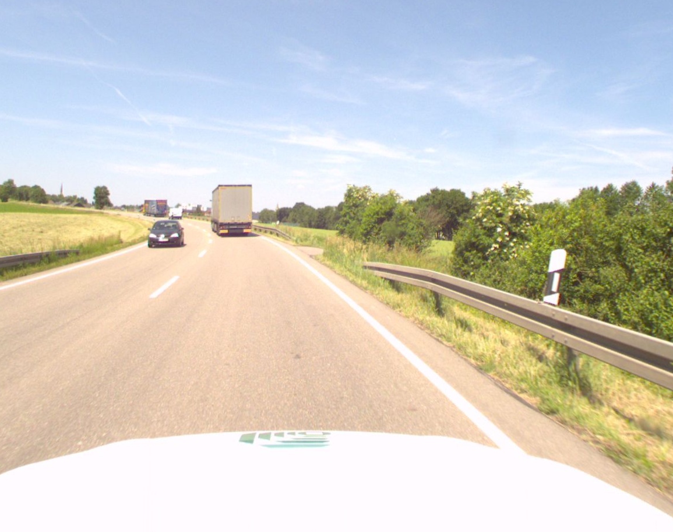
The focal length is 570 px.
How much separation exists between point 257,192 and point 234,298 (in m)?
31.8

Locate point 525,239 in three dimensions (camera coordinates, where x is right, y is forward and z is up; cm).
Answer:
(576, 1841, 86)

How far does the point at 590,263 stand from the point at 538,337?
870 cm

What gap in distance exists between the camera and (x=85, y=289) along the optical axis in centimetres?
1249

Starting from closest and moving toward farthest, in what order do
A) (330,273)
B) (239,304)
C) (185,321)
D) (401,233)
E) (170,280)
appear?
(185,321) < (239,304) < (170,280) < (330,273) < (401,233)

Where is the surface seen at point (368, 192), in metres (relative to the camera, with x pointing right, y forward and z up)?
(1.83, 36.58, 4.74)

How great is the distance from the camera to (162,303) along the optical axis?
10.3 m

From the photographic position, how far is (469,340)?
6.84 meters

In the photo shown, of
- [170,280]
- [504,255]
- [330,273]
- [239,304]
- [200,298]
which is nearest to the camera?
[239,304]

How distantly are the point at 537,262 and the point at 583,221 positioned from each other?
1409 mm

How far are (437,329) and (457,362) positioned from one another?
1632mm

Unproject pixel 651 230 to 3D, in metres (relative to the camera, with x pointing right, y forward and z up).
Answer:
(6.33, 12.31, 0.75)

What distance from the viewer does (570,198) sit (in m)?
14.8

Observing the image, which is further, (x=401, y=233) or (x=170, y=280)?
(x=401, y=233)

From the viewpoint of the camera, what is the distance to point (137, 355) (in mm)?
6279

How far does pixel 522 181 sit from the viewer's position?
66.4ft

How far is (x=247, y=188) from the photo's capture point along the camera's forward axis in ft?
136

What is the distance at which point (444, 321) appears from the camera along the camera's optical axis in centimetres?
793

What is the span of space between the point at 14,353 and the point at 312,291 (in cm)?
634

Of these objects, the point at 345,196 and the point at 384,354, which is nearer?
the point at 384,354

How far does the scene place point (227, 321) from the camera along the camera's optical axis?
8.47 metres

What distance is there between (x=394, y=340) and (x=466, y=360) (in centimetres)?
144

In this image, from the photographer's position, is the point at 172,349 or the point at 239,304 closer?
the point at 172,349
